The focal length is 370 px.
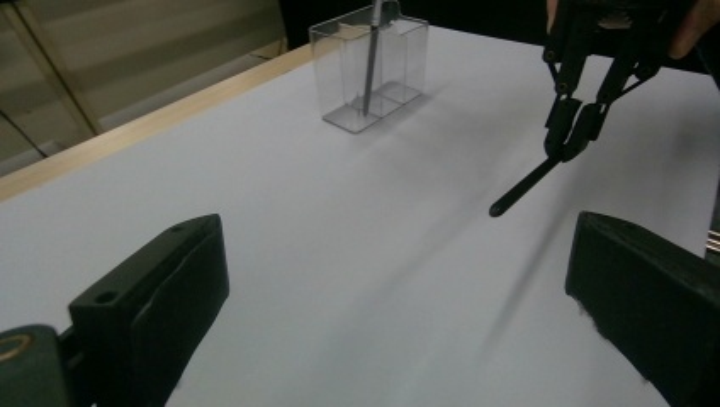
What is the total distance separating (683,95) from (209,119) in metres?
0.554

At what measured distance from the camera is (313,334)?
0.755 feet

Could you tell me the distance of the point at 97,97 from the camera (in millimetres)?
1303

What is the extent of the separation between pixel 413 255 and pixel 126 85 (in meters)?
1.488

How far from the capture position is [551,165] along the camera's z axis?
0.234 meters

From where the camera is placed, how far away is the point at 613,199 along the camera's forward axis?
1.003 ft

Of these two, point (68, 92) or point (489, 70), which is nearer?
point (489, 70)

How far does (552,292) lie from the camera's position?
0.244 m

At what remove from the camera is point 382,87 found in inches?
15.44

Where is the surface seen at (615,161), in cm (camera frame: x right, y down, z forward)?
(23.9, -4.0, 34.3)

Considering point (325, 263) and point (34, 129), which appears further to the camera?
point (34, 129)

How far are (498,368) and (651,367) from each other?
0.154m

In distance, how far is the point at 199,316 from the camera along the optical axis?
0.078 meters

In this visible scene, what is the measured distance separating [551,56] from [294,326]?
0.241m

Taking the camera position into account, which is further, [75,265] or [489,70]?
[489,70]

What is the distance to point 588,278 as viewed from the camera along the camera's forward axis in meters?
0.086

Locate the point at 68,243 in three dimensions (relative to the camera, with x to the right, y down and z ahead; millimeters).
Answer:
(-237, 32, 297)
